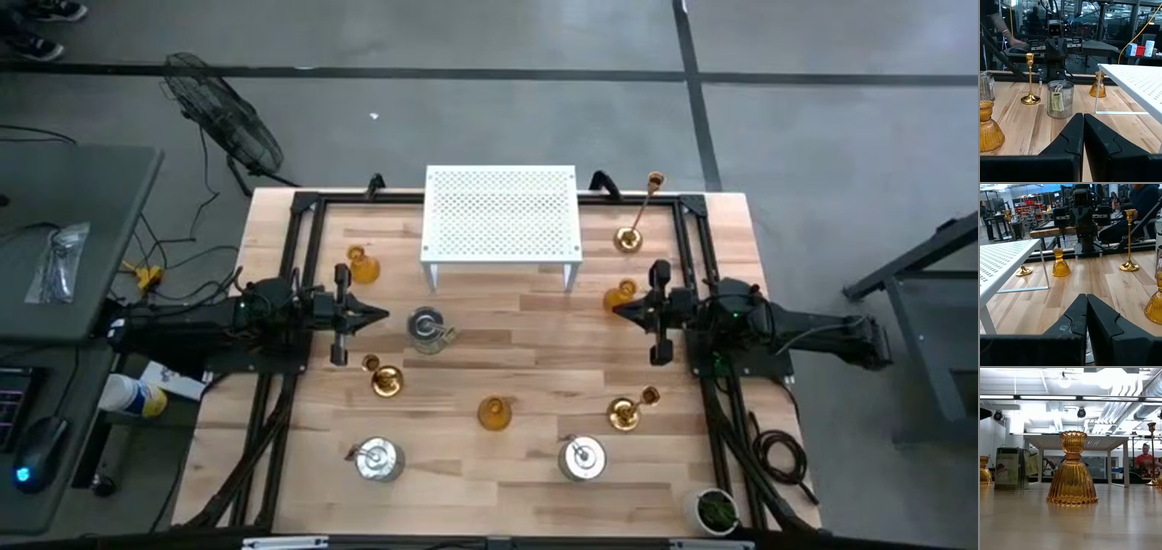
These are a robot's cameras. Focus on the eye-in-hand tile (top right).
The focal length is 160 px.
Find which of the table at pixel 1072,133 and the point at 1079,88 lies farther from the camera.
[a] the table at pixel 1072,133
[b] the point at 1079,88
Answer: b
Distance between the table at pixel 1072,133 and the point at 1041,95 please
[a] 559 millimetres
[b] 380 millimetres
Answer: a
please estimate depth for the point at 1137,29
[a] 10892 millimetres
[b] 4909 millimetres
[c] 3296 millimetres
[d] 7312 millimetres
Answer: c
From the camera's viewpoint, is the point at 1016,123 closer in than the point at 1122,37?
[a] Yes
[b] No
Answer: a
